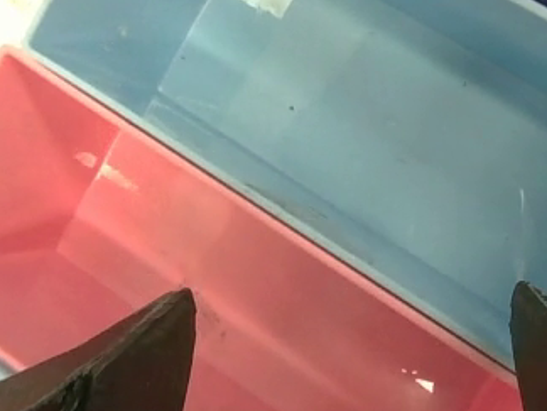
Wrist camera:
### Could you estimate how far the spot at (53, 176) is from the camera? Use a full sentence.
The spot at (53, 176) has a depth from the camera of 23.6 centimetres.

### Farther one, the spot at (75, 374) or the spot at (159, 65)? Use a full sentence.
Of the spot at (75, 374) and the spot at (159, 65), the one with the larger depth is the spot at (159, 65).

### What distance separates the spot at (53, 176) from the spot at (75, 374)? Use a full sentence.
Going straight from the spot at (53, 176) to the spot at (75, 374) covers 15.0 centimetres.

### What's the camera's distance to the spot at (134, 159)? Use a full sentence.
The depth of the spot at (134, 159) is 25.4 centimetres.

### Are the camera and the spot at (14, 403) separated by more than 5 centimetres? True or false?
True

